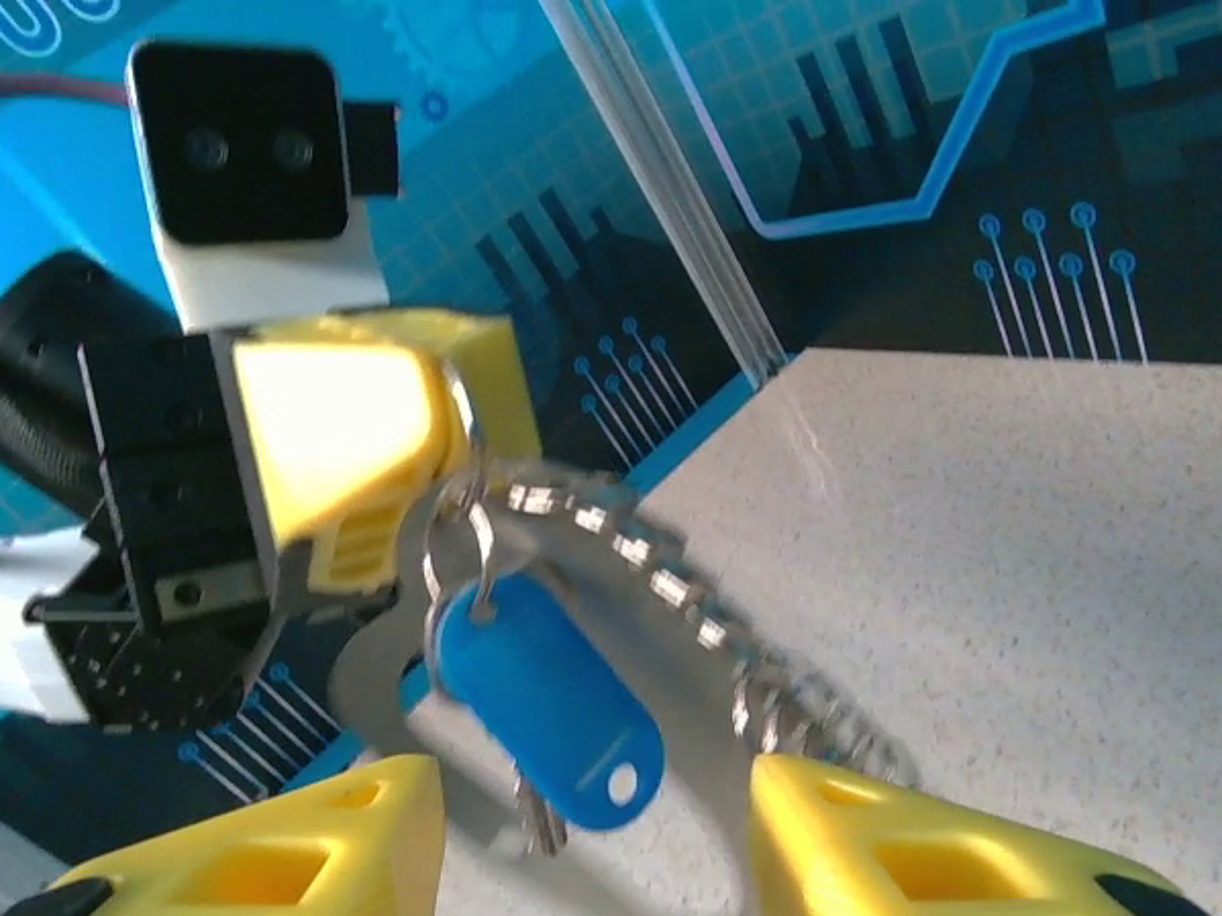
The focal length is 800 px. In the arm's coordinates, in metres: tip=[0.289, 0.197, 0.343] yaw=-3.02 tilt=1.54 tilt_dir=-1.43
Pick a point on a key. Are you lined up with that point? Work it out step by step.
Key: at (541, 704)
Going straight down, the gripper lands: below the image
Error right in the image ≈ -0.015 m
Error up in the image ≈ 0.033 m
Image right, in the arm's axes = (cos(yaw), sin(yaw)) = (cos(-3.02), sin(-3.02)) = (-0.993, -0.121)
Image up, in the arm's axes = (-sin(yaw), cos(yaw)) = (0.121, -0.993)
Move = error right × image right + error up × image up = -0.015 × (-0.993, -0.121) + 0.033 × (0.121, -0.993) = (0.019, -0.031) m
Target = tip + move = (0.289, 0.197) + (0.019, -0.031) = (0.308, 0.166) m
Length of the move = √(0.019² + (-0.031)²) = 0.036 m
Lined up (within 0.02 m)? 0.036 ≥ 0.02, so no
